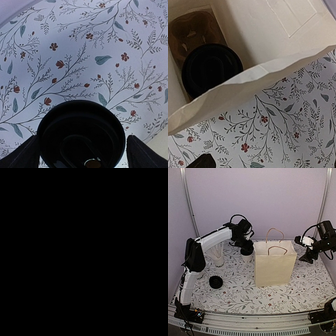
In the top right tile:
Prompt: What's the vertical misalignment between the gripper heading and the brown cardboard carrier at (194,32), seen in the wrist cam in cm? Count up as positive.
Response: +6

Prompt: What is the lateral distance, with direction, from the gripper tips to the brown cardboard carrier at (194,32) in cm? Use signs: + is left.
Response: +17

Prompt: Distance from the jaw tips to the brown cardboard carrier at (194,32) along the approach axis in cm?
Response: 25

